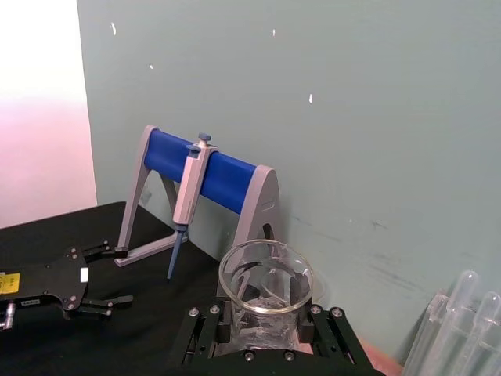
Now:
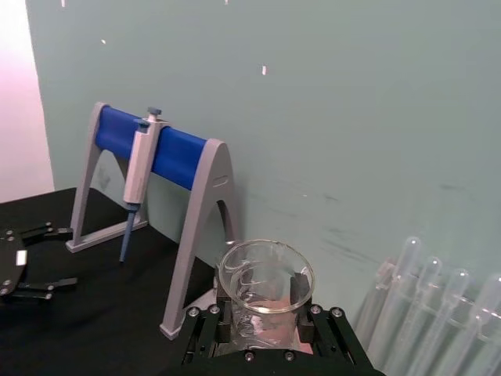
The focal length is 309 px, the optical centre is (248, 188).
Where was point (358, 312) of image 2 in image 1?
[408, 342]
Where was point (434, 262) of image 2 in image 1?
[494, 298]
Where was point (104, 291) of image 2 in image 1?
[150, 306]
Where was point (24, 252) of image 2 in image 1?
[86, 269]
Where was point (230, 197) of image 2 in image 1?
[276, 221]
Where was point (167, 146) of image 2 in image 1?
[216, 171]
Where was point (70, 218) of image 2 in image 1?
[118, 233]
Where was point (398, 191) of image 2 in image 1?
[451, 221]
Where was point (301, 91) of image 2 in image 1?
[350, 119]
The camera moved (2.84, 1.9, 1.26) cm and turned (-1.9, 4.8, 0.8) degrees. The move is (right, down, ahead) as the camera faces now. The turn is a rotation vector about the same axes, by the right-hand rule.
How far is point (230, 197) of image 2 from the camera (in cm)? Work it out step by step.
In image 1: (276, 221)
Lens distortion: small
Corrected for the turn = (276, 221) rotated by (1.9, -4.8, -0.8) degrees = (250, 210)
Shift in x = 250 - 230 = 20 px
Pixels from centre = 250 - 248 = 2 px
Depth = (focal length * move right - pixels from centre * move ahead) / shift = (309 * 2.84 - 2 * 1.26) / 20 = (877.56 - 2.52) / 20 = 875.04 / 20 = 43.8 cm
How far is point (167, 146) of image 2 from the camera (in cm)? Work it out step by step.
In image 1: (216, 171)
Lens distortion: small
Corrected for the turn = (216, 171) rotated by (1.9, -4.8, -0.8) degrees = (189, 161)
Shift in x = 189 - 167 = 22 px
Pixels from centre = 189 - 248 = -59 px
Depth = (focal length * move right - pixels from centre * move ahead) / shift = (309 * 2.84 - (-59) * 1.26) / 22 = (877.56 - (-74.34)) / 22 = 951.9 / 22 = 43.3 cm
